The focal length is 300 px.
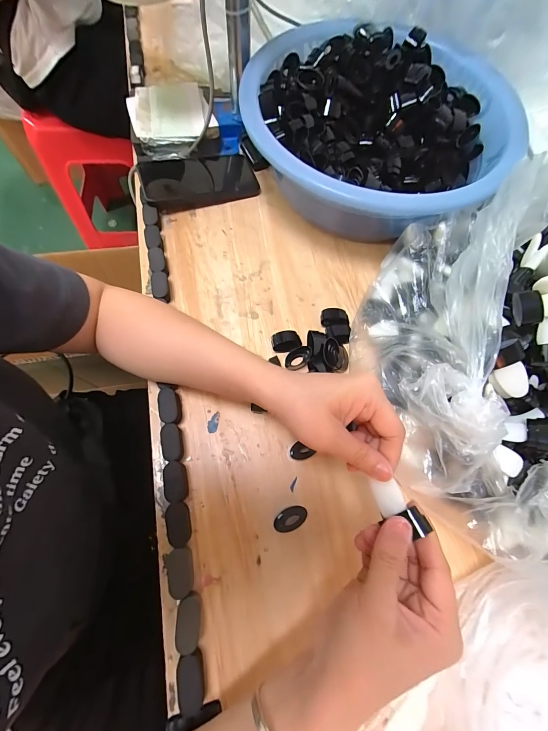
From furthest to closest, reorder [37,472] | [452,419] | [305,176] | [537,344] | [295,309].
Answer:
[295,309], [305,176], [537,344], [37,472], [452,419]

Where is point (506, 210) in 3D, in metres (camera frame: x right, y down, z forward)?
(0.215, -0.144, 0.281)

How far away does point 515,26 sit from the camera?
409 millimetres

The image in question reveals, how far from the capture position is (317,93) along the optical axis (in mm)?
420

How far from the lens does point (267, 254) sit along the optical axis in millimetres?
418

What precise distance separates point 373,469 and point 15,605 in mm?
273

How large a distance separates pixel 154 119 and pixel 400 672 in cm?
64.9

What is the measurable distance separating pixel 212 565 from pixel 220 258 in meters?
0.354

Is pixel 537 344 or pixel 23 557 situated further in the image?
pixel 537 344

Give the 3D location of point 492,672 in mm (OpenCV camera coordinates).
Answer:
(177, 249, 247)

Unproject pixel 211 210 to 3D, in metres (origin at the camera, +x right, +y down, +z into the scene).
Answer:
(-0.092, -0.226, 0.443)

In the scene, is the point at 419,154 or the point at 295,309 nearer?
the point at 295,309

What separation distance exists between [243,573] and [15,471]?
20.6cm

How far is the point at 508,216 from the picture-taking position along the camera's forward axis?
0.277 meters

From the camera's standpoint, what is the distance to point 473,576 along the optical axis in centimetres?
27.0

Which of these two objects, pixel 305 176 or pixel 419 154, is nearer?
pixel 305 176

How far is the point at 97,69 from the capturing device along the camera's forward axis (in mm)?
610

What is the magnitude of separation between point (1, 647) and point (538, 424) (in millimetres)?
451

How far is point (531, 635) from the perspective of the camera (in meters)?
0.256

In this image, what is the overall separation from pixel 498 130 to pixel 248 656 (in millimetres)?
647

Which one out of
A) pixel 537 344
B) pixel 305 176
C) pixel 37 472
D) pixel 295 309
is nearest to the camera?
pixel 37 472

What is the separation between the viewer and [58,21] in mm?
552

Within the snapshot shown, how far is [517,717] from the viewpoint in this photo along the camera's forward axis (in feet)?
0.782
